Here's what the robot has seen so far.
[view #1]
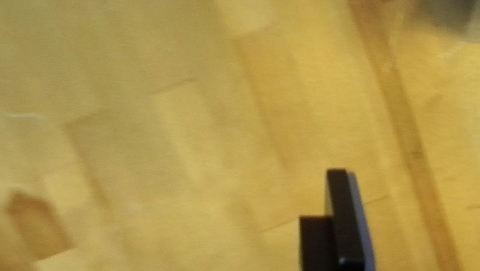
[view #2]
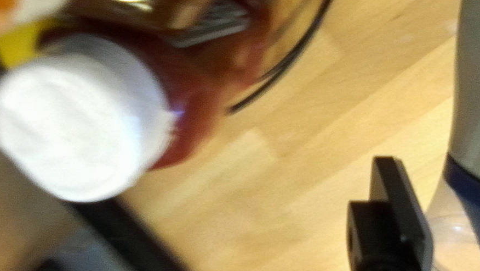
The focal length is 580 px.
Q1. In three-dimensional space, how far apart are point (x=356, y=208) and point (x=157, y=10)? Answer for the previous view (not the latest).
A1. 9.3 in

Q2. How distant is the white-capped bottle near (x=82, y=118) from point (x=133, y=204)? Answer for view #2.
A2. 9.5 in

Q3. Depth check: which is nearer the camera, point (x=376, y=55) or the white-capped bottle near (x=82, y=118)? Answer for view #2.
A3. The white-capped bottle near (x=82, y=118)

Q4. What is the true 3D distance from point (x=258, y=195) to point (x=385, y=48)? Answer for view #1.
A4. 4.6 in

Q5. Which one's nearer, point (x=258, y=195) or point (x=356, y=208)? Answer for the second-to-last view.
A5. Point (x=356, y=208)

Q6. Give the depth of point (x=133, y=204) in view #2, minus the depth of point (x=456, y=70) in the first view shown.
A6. 3.3 in

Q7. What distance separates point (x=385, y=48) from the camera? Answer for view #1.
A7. 13.2 in

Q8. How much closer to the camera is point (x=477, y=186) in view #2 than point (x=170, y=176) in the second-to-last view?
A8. 9.0 in

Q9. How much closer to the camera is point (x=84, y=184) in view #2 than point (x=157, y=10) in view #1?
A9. 5.5 in

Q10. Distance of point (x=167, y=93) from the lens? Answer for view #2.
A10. 8.0 in

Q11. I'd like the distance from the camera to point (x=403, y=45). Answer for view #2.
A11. 12.6 in

